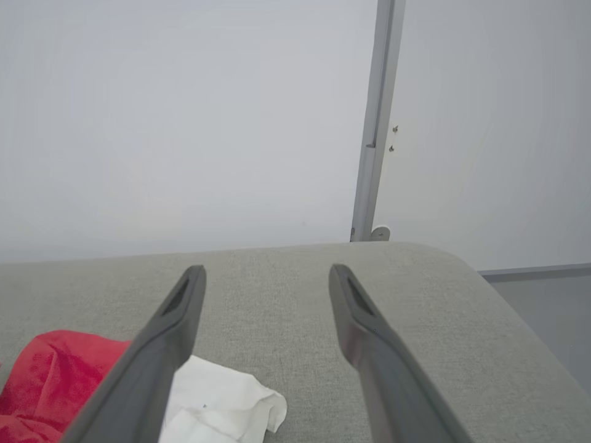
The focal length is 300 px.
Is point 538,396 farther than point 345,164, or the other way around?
point 345,164

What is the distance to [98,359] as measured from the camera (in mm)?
242

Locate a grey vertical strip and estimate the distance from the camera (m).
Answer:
(378, 123), 0.608 m

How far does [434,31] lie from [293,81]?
26.9cm

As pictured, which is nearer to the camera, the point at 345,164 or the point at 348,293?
the point at 348,293

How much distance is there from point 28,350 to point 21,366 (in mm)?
13

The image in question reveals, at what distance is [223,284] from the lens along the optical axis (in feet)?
1.276

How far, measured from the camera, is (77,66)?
1.397 feet

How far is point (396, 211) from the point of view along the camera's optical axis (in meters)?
0.740

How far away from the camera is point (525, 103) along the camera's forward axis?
2.154 feet

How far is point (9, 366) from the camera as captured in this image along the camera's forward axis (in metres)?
0.268

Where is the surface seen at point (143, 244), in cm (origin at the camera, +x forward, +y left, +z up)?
(60.0, 31.4, -4.8)

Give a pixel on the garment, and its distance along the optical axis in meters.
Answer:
(51, 381), 0.220 meters

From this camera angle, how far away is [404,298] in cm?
38.5

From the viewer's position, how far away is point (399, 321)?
0.351 meters

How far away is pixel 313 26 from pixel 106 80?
1.078 ft

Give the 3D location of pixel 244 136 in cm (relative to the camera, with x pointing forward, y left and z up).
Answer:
(52.8, 9.0, 14.8)

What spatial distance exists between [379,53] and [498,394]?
0.502 m

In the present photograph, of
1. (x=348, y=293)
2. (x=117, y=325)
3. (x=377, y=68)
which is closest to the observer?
(x=348, y=293)
